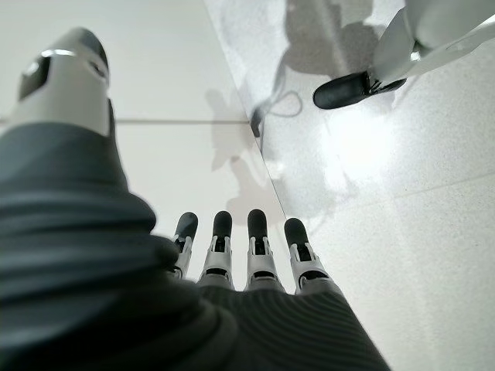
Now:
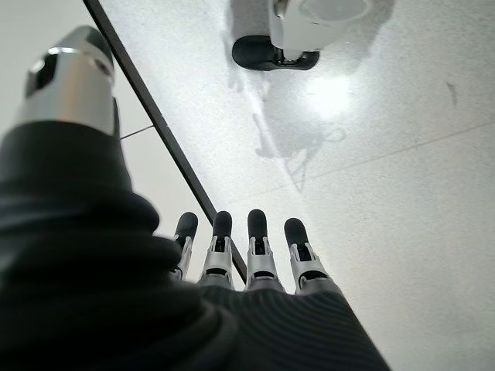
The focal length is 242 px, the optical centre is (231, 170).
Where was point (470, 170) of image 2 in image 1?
out of view
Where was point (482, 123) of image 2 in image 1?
out of view
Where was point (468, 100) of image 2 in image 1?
out of view
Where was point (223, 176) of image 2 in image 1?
[312, 187]
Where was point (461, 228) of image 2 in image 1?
out of view
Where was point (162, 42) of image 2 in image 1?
[268, 51]
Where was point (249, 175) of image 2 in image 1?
[344, 187]
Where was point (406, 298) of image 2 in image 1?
out of view
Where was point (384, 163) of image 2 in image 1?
out of view
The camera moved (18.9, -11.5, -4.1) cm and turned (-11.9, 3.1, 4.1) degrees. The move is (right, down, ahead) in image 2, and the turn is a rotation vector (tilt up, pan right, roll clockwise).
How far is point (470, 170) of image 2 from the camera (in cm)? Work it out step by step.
Same point in image 1: out of view, so can't triangulate
Depth ≈ 55.9 cm
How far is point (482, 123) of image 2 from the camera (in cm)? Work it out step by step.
Same point in image 1: out of view, so can't triangulate
Depth ≈ 52.0 cm
